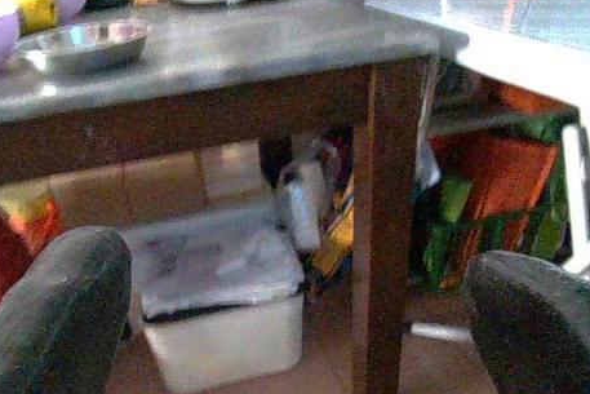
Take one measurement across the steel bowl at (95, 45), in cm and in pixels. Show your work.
Real size ≈ 12.9 cm
Endpoints: (26, 59), (146, 35)
Apparent size = √((146 − 26)² + (59 − 35)²) = 122 px
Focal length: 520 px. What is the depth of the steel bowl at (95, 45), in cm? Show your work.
Distance from the camera = focal length × real size / apparent size = 520 × 12.9 / 122 = 55.0 cm
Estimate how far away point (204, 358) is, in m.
1.014
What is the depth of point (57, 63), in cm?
54.6
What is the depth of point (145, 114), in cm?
55.4
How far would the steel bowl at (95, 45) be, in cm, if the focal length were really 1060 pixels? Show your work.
Distance from the camera = focal length × real size / apparent size = 1060 × 12.9 / 122 = 112.1 cm
